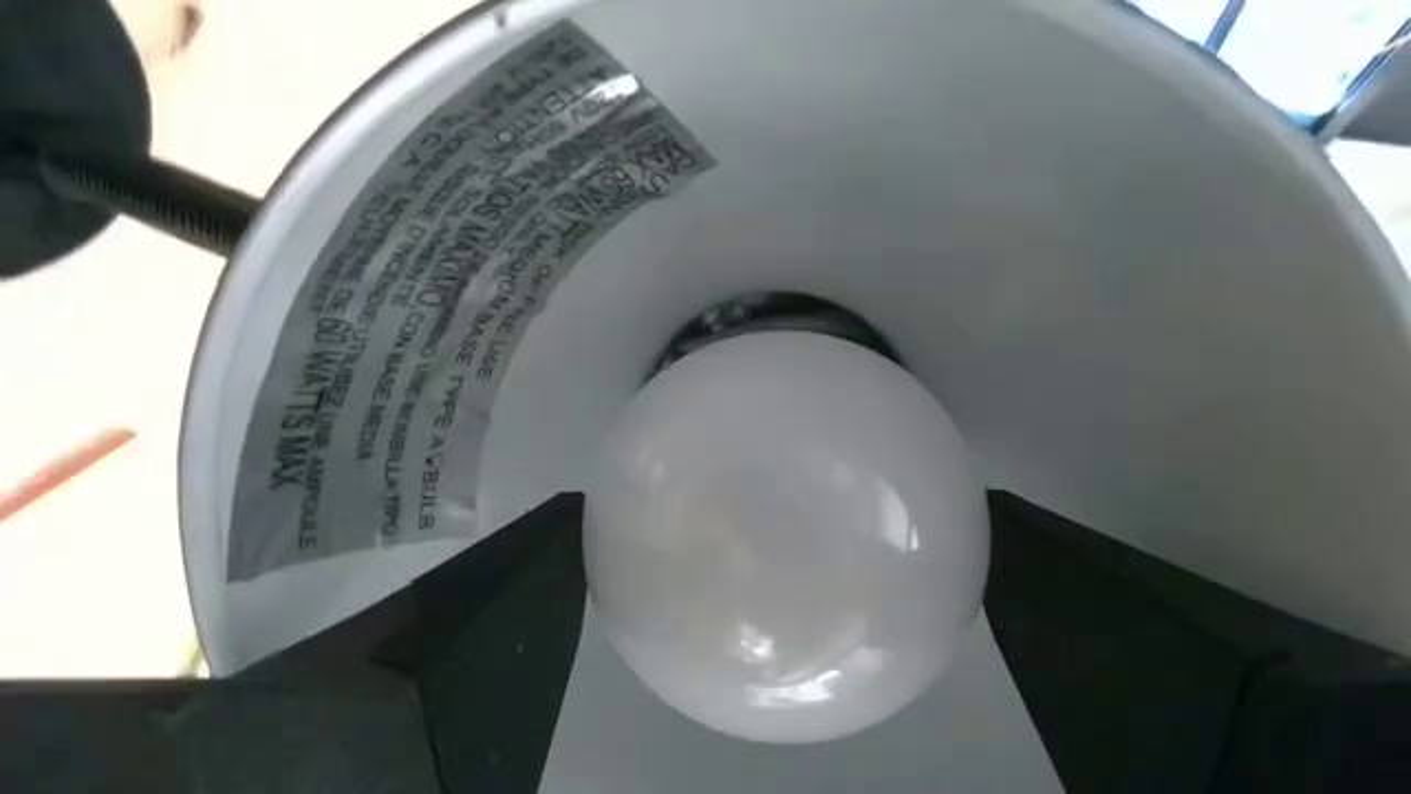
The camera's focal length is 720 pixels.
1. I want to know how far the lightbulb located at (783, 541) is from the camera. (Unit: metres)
0.089 metres.
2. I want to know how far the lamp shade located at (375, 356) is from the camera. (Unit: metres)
0.088 metres.
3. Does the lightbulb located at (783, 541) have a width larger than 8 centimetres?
Nope.
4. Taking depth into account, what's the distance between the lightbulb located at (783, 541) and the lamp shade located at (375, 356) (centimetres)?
5.6 centimetres.
